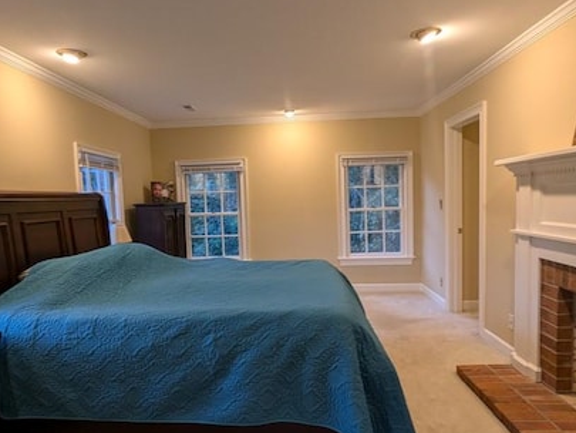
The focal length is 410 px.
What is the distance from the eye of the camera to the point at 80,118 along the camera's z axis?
3.70 m

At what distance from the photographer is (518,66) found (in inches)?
123

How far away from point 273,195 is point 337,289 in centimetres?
318

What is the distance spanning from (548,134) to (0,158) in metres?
3.57

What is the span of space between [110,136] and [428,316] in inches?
151

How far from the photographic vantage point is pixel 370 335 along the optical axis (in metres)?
1.94

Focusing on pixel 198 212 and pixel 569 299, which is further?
pixel 198 212

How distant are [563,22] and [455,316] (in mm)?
2793

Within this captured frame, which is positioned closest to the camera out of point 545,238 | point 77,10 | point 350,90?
point 77,10

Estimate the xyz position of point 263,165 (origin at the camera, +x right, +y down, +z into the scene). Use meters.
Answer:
(-0.33, -0.65, 5.45)

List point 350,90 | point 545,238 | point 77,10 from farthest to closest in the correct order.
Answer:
1. point 350,90
2. point 545,238
3. point 77,10

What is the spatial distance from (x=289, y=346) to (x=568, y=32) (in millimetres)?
2467

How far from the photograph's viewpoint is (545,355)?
2.72 meters

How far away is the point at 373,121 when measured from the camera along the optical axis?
5429 mm

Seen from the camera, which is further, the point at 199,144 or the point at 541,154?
the point at 199,144

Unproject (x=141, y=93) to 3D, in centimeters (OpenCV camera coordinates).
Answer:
(-143, -119, 399)

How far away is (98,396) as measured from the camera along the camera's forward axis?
1.86 metres

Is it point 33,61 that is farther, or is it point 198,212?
point 198,212

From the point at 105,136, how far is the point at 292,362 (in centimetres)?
337

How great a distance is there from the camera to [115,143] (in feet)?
14.5

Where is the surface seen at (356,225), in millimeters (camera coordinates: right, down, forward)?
(889, 135, 5595)

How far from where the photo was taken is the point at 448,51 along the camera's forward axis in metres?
3.27

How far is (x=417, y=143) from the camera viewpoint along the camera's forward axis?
5447 millimetres
